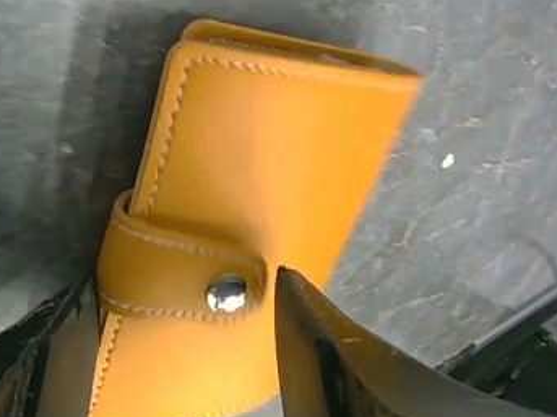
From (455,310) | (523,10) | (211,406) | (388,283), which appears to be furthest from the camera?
(455,310)

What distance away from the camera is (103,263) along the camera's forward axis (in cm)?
14.0

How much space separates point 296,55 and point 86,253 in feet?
0.215

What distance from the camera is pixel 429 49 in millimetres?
210

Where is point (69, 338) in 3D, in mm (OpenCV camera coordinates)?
(-37, 23, 108)

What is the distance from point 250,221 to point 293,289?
0.084 feet

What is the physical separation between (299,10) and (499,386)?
380 millimetres

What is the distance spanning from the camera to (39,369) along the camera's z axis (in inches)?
3.47

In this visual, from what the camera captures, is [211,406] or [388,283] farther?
[388,283]

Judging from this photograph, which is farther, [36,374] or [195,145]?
[195,145]

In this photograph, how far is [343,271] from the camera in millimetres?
244

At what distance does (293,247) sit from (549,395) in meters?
0.357

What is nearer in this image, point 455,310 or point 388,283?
point 388,283

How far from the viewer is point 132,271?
0.451 feet

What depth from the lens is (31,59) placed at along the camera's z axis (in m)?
0.112

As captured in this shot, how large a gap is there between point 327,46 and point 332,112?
1.9 centimetres

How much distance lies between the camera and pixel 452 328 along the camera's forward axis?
37.7cm

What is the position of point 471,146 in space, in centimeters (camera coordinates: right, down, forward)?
(7.8, -2.5, 27.1)

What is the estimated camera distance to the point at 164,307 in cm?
14.6

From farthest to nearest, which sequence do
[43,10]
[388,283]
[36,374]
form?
1. [388,283]
2. [43,10]
3. [36,374]

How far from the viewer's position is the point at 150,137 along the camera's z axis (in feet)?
0.431

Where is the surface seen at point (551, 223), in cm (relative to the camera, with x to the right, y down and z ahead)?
(16.4, 0.9, 40.9)
